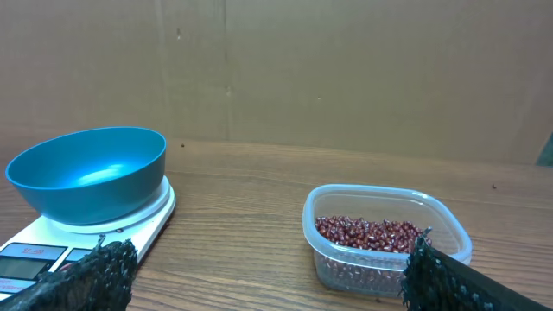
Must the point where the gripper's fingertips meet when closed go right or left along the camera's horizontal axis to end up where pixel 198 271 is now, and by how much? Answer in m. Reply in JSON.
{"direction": "left", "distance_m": 0.084}

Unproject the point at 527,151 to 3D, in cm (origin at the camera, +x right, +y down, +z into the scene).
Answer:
(52.3, -0.5, 57.4)

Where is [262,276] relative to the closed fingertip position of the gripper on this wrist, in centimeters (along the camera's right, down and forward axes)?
(-1.3, 10.0, 21.5)

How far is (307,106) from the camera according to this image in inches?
23.19

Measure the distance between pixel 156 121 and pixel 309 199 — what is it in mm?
470

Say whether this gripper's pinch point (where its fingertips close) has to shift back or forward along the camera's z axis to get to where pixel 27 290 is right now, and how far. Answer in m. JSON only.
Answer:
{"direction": "back", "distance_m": 0.034}

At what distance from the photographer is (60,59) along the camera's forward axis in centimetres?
61.0

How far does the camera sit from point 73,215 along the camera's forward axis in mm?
294

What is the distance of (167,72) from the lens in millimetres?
594

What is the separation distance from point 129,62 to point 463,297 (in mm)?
676

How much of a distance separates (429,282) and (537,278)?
36.0 centimetres

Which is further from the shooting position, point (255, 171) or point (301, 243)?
point (255, 171)

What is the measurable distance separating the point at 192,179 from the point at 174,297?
23.2 cm

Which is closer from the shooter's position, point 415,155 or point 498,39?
point 498,39

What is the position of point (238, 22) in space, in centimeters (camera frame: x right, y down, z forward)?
(-6.8, -25.1, 53.5)

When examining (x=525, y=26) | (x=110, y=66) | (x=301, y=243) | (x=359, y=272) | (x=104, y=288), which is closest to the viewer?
(x=104, y=288)

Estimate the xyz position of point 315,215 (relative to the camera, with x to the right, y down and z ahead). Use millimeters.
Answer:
(50, 74, 337)

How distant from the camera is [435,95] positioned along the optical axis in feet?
1.801

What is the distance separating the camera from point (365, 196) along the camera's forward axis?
34.2cm

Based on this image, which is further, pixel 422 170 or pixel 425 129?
pixel 425 129

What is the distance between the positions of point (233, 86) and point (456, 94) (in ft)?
1.457

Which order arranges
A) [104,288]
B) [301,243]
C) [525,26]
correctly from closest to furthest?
[104,288] < [301,243] < [525,26]

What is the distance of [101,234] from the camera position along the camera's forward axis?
322 mm

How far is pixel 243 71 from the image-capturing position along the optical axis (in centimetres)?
57.4

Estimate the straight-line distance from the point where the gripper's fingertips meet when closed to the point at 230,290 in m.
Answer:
0.229

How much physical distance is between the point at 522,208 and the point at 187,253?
50.9cm

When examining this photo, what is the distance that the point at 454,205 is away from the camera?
1.448 feet
